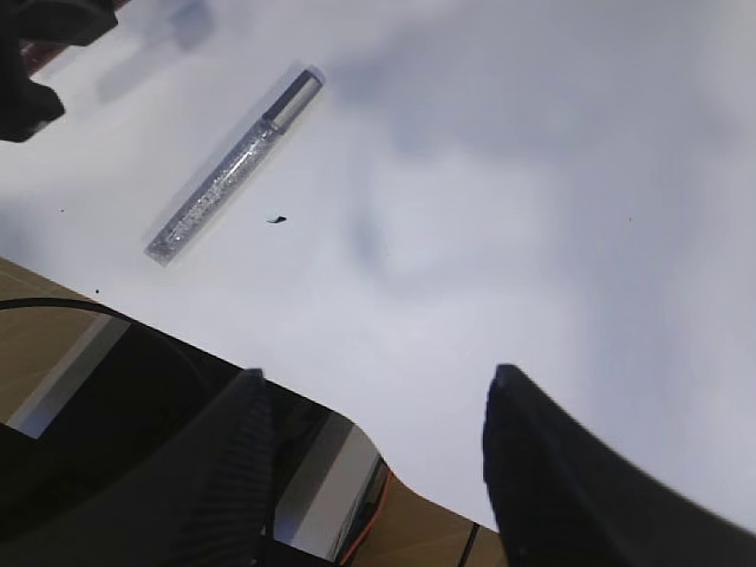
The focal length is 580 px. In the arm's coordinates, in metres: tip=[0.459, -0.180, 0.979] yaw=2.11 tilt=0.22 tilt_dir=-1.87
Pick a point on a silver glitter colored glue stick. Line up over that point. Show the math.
Silver glitter colored glue stick: pixel (255, 144)
Where the gripper would land: (421, 218)
Offset right in the image ≈ -0.084 m
Offset up in the image ≈ 0.037 m
Image right, in the arm's axes = (cos(yaw), sin(yaw)) = (cos(2.11), sin(2.11)) = (-0.513, 0.858)
Image up, in the arm's axes = (-sin(yaw), cos(yaw)) = (-0.858, -0.513)
Move = offset right × image right + offset up × image up = -0.084 × (-0.513, 0.858) + 0.037 × (-0.858, -0.513) = (0.011, -0.091) m
Target = tip + move = (0.459, -0.180) + (0.011, -0.091) = (0.470, -0.271) m
Distance to move = √(0.011² + (-0.091)²) = 0.092 m
Lined up before the move (within 0.02 m)? 0.092 ≥ 0.02, so no
